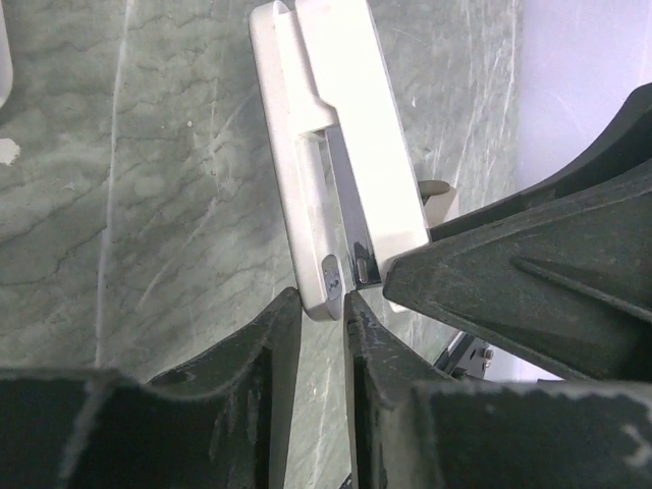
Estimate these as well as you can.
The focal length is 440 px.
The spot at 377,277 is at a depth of 5.3 inches.
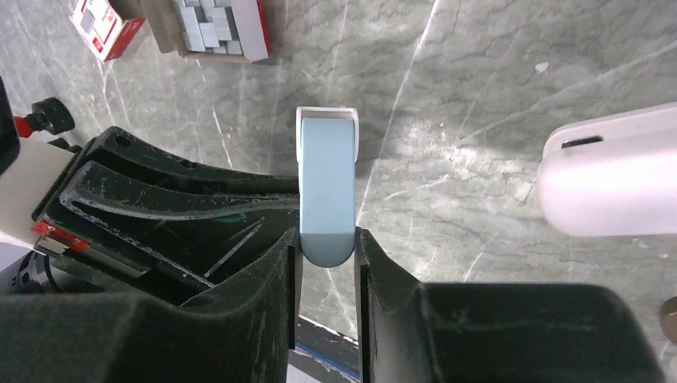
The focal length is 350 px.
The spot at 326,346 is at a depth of 14.2 inches.
